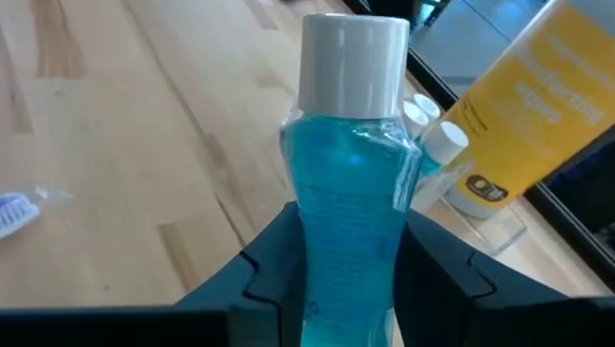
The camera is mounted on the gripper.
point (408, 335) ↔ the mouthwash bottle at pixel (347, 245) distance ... 2 cm
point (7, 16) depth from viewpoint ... 28 cm
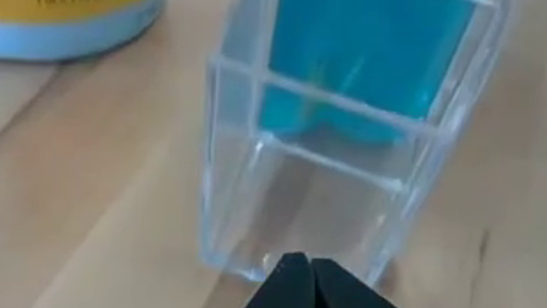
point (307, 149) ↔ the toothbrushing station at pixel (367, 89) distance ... 4 cm
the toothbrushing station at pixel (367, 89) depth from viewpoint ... 19 cm
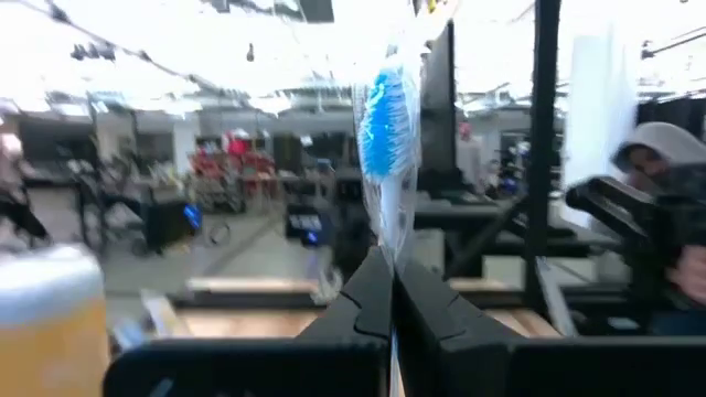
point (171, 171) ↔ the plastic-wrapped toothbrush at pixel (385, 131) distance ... 519 cm
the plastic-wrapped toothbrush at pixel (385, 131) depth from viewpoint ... 10 cm
